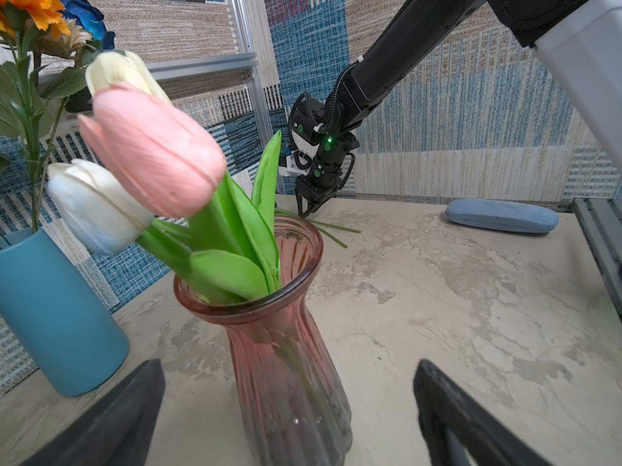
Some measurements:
extra camera distance point (524, 98) compared to point (554, 374): 222 millimetres
estimated 3D distance, point (431, 319) to point (95, 316): 467 millimetres
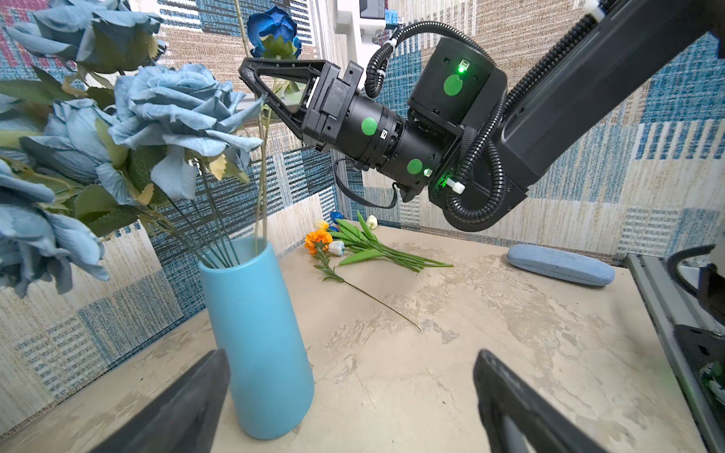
extra camera distance the deep-blue rose located at (275, 25) compared to the blue vase located at (259, 333): 69 millimetres
estimated 3D distance, the orange marigold located at (317, 239) to the blue vase located at (259, 333): 425 millimetres
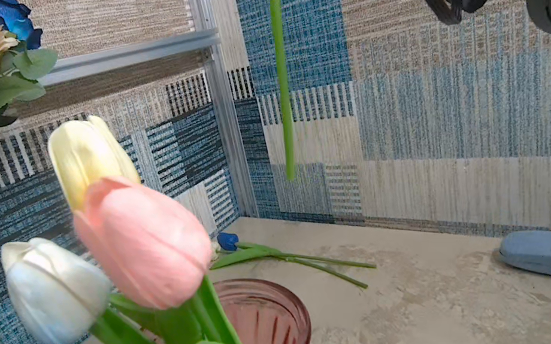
extra camera distance point (529, 343) compared to point (67, 180): 294 millimetres
estimated 3D distance, point (202, 130) to point (3, 337): 512 millimetres
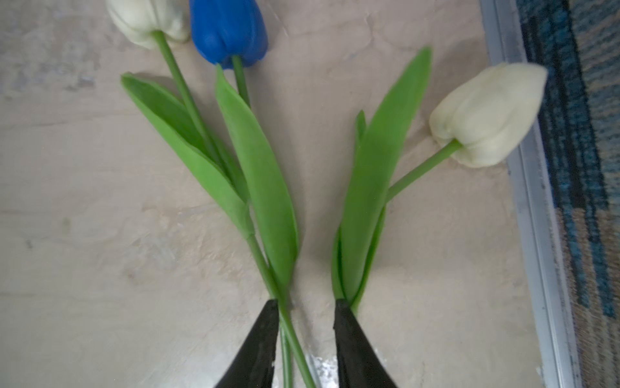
estimated 3D distance, the tulip stems located at (291, 335) to the table located at (100, 235): 121 millimetres
